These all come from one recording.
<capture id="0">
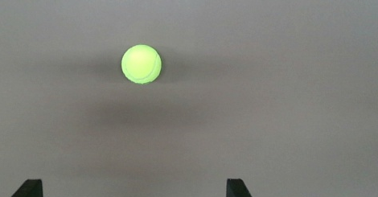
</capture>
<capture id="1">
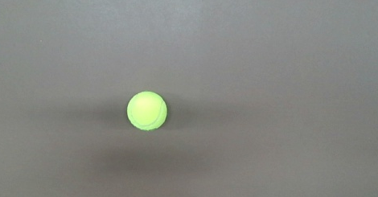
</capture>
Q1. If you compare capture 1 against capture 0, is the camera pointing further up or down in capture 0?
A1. down

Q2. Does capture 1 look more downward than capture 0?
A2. no

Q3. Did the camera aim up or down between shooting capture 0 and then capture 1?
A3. up

